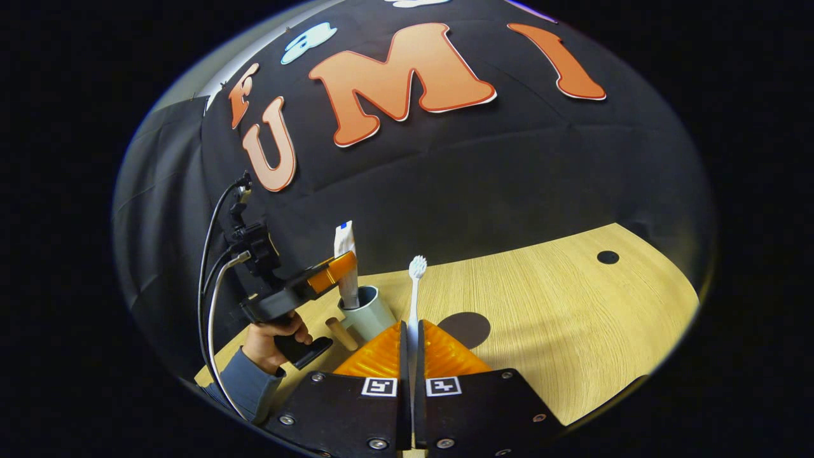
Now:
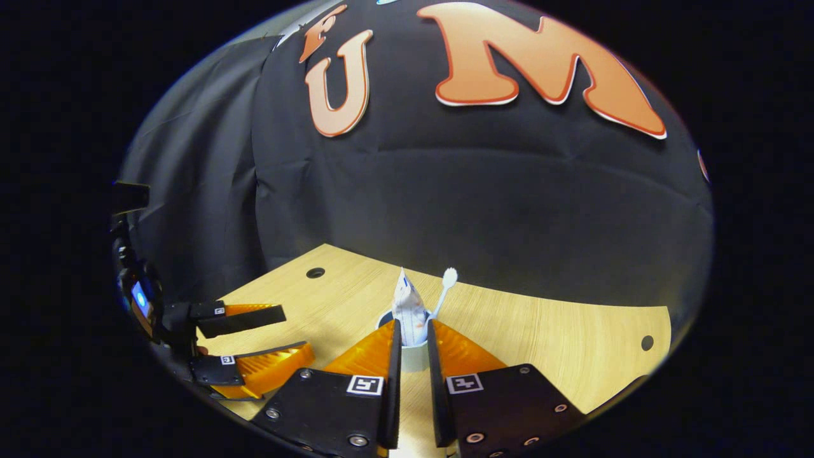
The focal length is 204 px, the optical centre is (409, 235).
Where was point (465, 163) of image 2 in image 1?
[368, 181]
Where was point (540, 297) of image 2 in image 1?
[473, 253]
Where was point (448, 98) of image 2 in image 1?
[342, 142]
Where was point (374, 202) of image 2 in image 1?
[323, 230]
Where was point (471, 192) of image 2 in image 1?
[380, 198]
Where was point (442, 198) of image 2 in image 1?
[365, 209]
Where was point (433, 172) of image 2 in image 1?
[352, 194]
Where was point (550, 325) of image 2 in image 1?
[487, 268]
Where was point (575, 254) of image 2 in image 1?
[473, 210]
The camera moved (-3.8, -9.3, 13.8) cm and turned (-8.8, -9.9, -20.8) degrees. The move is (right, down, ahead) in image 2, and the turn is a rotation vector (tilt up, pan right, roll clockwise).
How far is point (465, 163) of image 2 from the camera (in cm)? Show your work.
Match in image 1: (368, 181)
Lens distortion: too large to triangulate
Estimated depth ≈ 29.0 cm
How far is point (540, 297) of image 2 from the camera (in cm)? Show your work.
Match in image 1: (473, 253)
Lens distortion: too large to triangulate
Estimated depth ≈ 33.3 cm
